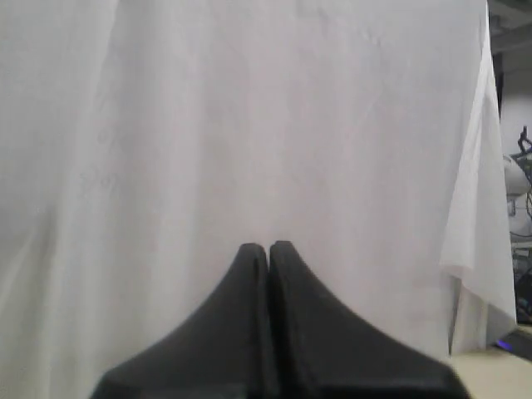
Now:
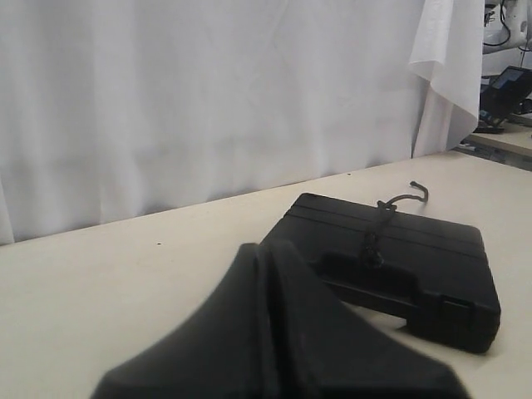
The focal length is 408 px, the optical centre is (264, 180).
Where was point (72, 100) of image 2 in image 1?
[128, 299]
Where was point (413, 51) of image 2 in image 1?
[442, 251]
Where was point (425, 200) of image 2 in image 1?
out of view
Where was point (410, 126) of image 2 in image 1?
[445, 322]
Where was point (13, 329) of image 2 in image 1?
out of view
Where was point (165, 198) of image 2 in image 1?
out of view
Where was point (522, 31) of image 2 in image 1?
out of view
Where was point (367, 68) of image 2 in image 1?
[398, 266]
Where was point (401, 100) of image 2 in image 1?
[433, 296]
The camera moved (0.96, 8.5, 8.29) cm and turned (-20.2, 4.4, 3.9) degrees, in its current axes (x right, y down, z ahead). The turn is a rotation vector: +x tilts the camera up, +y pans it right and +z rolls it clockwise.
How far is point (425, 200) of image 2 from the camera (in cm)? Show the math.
Match in image 1: out of view, so can't triangulate
Depth ≈ 84.9 cm
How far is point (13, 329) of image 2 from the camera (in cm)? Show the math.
Match in image 1: out of view, so can't triangulate
Depth ≈ 43.7 cm
